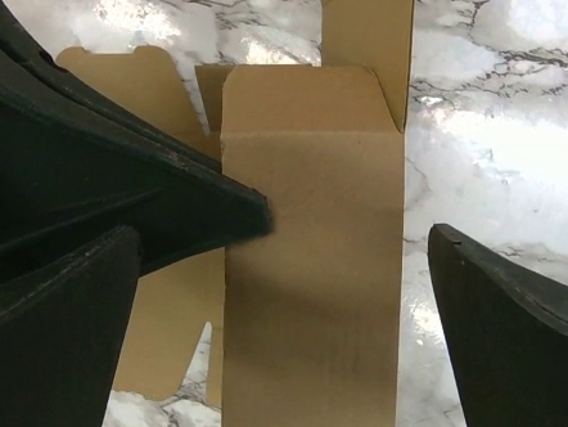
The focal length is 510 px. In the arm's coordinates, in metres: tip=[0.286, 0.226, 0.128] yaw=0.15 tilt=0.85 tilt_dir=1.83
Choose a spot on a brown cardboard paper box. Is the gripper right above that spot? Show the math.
Brown cardboard paper box: pixel (312, 135)
Going straight down, the gripper lands at: (288, 231)
Error right in the image ≈ 0.009 m
Error up in the image ≈ 0.030 m
Image right, in the arm's axes = (cos(yaw), sin(yaw)) = (cos(0.15), sin(0.15)) = (0.989, 0.149)
Image up, in the arm's axes = (-sin(yaw), cos(yaw)) = (-0.149, 0.989)
Move = error right × image right + error up × image up = 0.009 × (0.989, 0.149) + 0.030 × (-0.149, 0.989) = (0.004, 0.031) m
Target = tip + move = (0.286, 0.226) + (0.004, 0.031) = (0.290, 0.257) m
Distance to move = √(0.004² + 0.031²) = 0.031 m
Lined up (within 0.02 m)? 0.031 ≥ 0.02, so no
